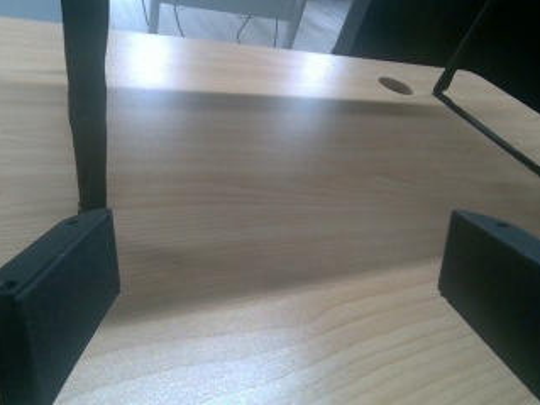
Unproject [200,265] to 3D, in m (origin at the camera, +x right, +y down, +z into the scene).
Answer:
(-0.038, 0.034, 0.197)

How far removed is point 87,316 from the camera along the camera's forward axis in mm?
76

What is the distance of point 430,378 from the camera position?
0.609 ft

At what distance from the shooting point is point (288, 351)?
0.571 feet

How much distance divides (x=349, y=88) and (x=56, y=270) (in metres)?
0.436

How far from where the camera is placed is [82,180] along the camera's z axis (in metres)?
0.162

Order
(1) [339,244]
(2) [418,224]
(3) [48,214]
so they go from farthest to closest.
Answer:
(2) [418,224], (1) [339,244], (3) [48,214]

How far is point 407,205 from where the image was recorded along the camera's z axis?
0.293m

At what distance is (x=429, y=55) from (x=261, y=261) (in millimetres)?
1341

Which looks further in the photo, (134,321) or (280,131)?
(280,131)

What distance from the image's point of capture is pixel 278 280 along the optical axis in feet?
0.671

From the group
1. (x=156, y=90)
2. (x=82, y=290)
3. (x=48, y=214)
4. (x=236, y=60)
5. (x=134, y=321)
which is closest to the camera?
(x=82, y=290)

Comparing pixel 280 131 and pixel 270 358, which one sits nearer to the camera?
pixel 270 358

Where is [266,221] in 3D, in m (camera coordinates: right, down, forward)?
(-0.003, 0.012, 0.238)

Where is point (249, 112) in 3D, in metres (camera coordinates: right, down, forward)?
(-0.019, -0.083, 0.341)

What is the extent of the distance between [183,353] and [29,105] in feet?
0.726

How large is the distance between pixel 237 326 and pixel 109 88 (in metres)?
0.239

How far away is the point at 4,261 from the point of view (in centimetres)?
16.7

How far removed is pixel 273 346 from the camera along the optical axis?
0.174 meters

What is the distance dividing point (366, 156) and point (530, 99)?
0.617 meters

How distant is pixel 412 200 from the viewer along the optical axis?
301mm

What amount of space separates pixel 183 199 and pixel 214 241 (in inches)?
1.53

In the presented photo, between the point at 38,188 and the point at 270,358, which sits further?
the point at 38,188
